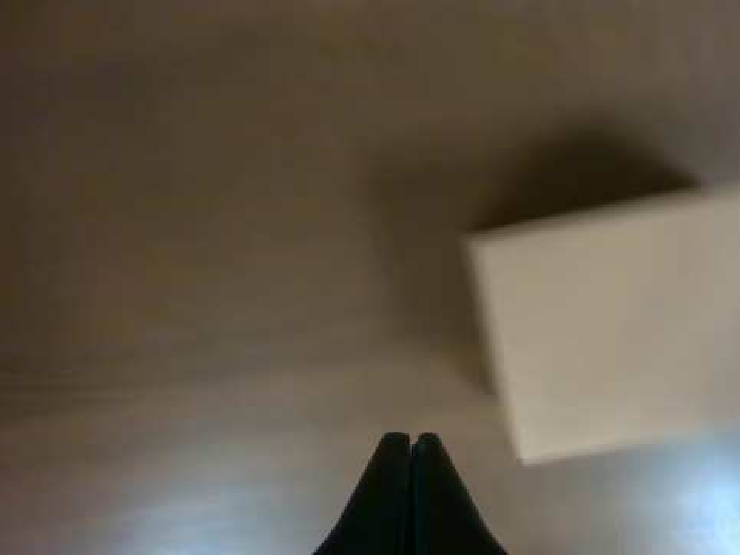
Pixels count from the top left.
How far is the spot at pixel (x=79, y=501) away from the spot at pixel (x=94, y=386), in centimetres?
About 10.2 centimetres apart.
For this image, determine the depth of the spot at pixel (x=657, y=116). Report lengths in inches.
It's about 14.0 inches away.
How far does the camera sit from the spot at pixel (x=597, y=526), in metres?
I'd estimate 0.385 metres.
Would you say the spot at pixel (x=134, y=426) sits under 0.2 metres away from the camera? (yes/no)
No.
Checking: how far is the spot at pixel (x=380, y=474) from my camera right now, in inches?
Roughly 3.0 inches.
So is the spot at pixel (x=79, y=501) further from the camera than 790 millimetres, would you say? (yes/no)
No.
